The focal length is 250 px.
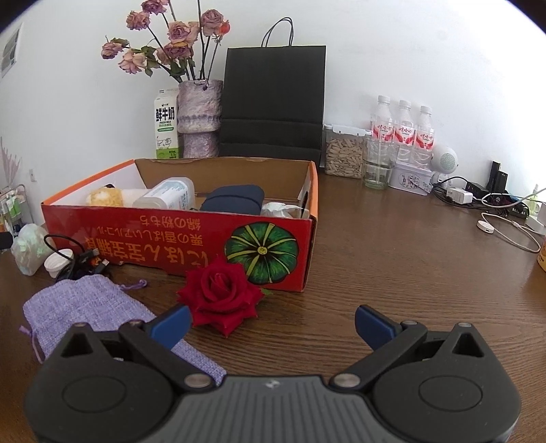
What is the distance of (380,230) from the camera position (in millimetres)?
351

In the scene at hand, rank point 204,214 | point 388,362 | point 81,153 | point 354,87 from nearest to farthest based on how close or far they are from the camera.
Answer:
1. point 388,362
2. point 204,214
3. point 354,87
4. point 81,153

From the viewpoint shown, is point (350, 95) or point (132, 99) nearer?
point (350, 95)

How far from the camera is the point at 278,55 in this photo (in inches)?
19.46

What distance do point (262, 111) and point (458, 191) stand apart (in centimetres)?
53.8

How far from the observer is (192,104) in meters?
0.57

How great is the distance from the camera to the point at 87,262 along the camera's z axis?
0.22 metres

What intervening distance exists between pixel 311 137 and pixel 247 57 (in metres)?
0.27

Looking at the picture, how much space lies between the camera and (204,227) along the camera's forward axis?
0.657 ft

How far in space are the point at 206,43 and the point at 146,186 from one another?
0.41 meters

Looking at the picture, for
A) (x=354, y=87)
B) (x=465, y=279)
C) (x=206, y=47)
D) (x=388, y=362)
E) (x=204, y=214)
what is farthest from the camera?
(x=354, y=87)

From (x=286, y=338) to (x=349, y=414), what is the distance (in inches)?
5.57

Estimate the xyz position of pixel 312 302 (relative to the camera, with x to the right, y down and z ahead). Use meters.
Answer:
(0.034, 0.049, 0.216)

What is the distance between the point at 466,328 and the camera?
70 mm

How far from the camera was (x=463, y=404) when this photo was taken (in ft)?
0.12

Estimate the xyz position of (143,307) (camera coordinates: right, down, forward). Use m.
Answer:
(-0.104, 0.049, 0.180)

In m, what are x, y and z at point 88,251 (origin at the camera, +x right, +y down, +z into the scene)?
(-0.200, 0.006, 0.222)

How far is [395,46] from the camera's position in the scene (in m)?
0.48

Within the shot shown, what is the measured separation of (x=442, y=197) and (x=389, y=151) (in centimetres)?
19.4

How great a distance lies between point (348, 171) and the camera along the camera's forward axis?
1.973 feet

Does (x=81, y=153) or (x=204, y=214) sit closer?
(x=204, y=214)

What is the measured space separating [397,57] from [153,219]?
0.74m

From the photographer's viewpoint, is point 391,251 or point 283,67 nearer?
point 391,251
